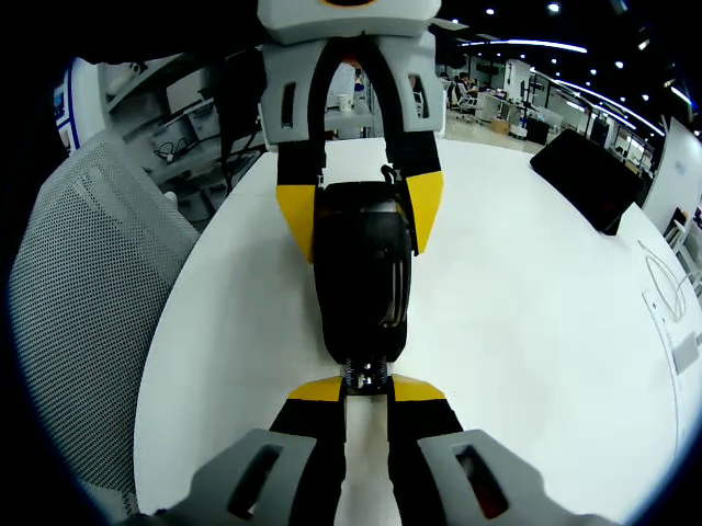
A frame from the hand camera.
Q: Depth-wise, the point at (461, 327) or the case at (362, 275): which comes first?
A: the case at (362, 275)
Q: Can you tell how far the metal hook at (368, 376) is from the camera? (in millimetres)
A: approx. 110 millimetres
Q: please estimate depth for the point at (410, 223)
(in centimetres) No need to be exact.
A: approx. 12 centimetres
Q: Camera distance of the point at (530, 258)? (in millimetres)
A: approx. 187 millimetres
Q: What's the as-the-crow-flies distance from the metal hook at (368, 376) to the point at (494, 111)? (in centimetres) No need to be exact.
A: approx. 539 centimetres
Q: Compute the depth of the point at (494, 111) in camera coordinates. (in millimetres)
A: approx. 3377 millimetres
